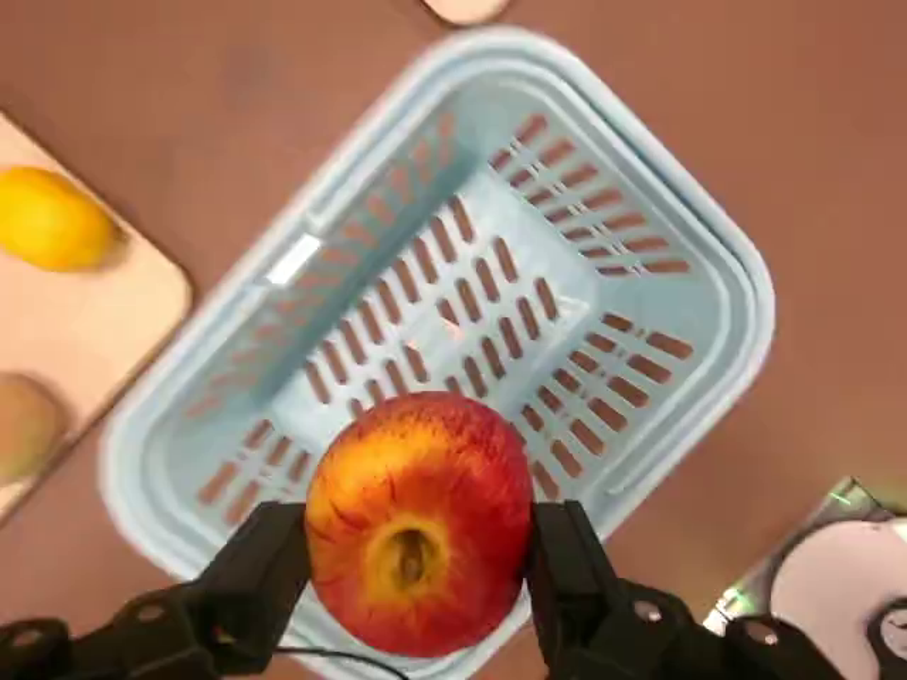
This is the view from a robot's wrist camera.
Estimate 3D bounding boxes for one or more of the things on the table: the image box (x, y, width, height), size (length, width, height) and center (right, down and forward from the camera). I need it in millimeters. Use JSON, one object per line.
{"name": "light blue plastic basket", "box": [102, 28, 672, 550], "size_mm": [314, 229, 180], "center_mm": [-10, 11, 360]}

